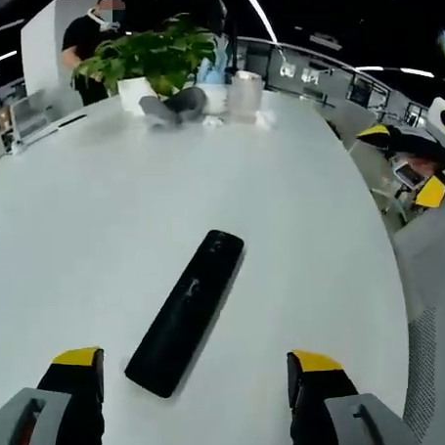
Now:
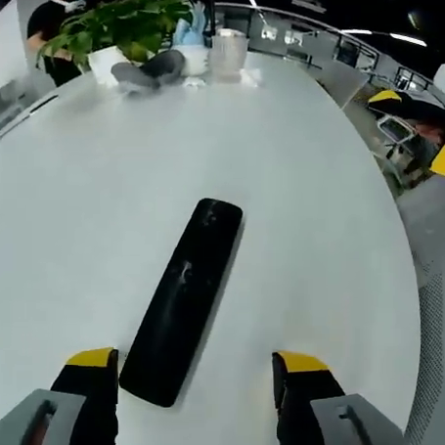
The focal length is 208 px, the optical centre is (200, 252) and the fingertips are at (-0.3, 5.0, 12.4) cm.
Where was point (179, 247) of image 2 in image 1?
[188, 268]
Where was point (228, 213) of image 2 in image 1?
[231, 243]
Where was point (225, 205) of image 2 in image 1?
[229, 237]
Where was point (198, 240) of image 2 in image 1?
[204, 263]
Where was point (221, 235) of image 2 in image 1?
[224, 260]
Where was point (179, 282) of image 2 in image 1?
[185, 295]
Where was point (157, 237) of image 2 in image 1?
[169, 256]
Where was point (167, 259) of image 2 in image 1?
[176, 276]
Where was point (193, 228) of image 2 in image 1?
[201, 253]
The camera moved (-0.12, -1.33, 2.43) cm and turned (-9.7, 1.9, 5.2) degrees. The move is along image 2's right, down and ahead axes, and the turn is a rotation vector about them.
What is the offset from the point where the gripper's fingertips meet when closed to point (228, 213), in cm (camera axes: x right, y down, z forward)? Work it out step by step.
Same point in image 1: (231, 243)
Lens distortion: small
Corrected for the turn = (231, 243) rotated by (9.7, -1.9, -5.2) degrees = (222, 205)
Parallax in y = 205 - 213 = -8 px, too small to triangulate
Depth by eye ~ 15.8 cm
Right of the camera = (x - centre x) * depth / focal length = (228 - 200) * 15.8 / 208 = 2.1 cm
Down from the camera = (y - centre y) * depth / focal length = (213 - 252) * 15.8 / 208 = -3.0 cm
From the fingertips = (right, down, depth) - fingertips = (2.1, -3.0, 15.8) - (-0.3, 5.0, 12.4) = (2.4, -8.0, 3.4) cm
Between the fingers? no
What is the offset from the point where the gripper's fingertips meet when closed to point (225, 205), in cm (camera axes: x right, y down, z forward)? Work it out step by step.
Same point in image 1: (229, 237)
Lens distortion: too large to triangulate
Depth by eye ~ 16.1 cm
Right of the camera = (x - centre x) * depth / focal length = (225 - 200) * 16.1 / 208 = 1.9 cm
Down from the camera = (y - centre y) * depth / focal length = (205 - 252) * 16.1 / 208 = -3.6 cm
From the fingertips = (right, down, depth) - fingertips = (1.9, -3.6, 16.1) - (-0.3, 5.0, 12.4) = (2.2, -8.6, 3.7) cm
Between the fingers? no
